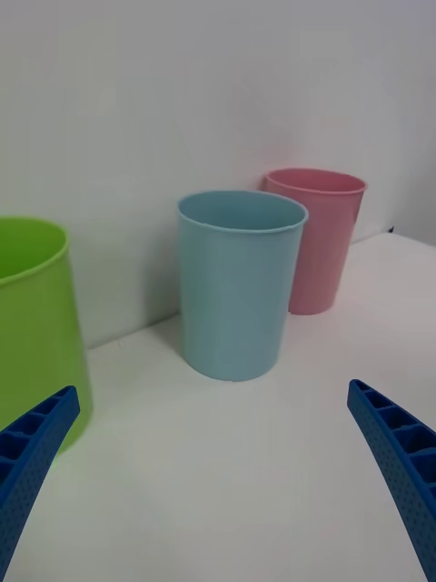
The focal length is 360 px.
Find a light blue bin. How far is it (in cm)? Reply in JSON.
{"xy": [238, 287], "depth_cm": 41.9}
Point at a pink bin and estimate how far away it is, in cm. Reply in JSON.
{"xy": [318, 236], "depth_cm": 56.3}
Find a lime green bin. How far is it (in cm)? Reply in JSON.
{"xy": [33, 318], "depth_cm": 29.8}
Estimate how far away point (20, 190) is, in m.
0.398
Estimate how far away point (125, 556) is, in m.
0.303
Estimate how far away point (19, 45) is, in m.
0.344
